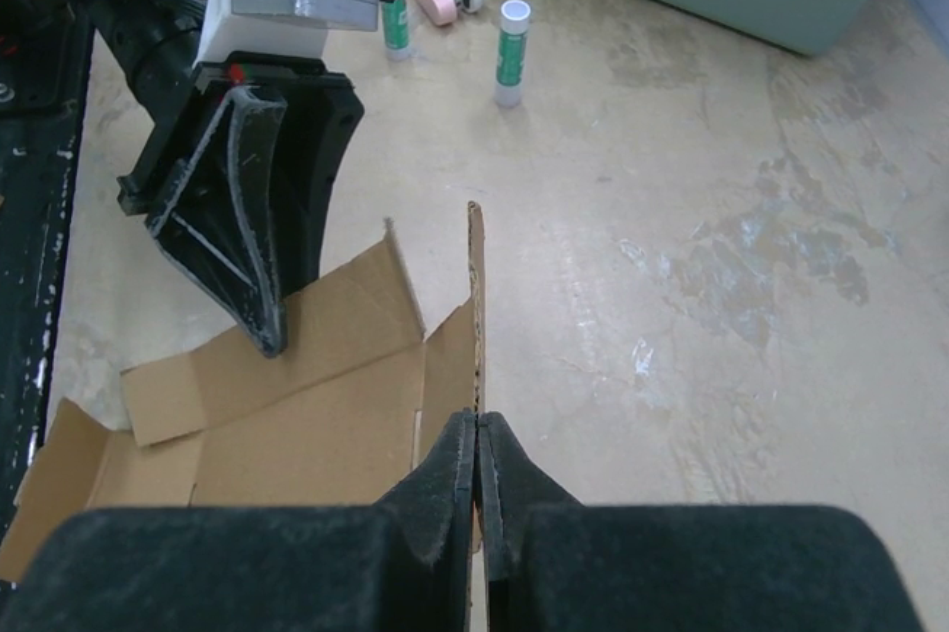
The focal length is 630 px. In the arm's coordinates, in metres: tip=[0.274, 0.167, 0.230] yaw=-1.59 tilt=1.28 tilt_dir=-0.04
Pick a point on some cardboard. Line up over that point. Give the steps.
Cardboard: pixel (301, 429)
Spot straight below the gripper: (459, 528)
Offset right in the image ≈ -0.078 m
Offset up in the image ≈ 0.038 m
Image right, in the arm's axes = (cos(yaw), sin(yaw)) = (cos(-1.59), sin(-1.59)) = (-0.019, -1.000)
Image up, in the arm's axes = (-sin(yaw), cos(yaw)) = (1.000, -0.019)
Move = offset right × image right + offset up × image up = -0.078 × (-0.019, -1.000) + 0.038 × (1.000, -0.019) = (0.039, 0.077) m
Target = tip + move = (0.274, 0.167) + (0.039, 0.077) = (0.313, 0.244) m
Length of the move = √(0.039² + 0.077²) = 0.086 m
Lined up before the move (within 0.02 m)? 0.086 ≥ 0.02, so no
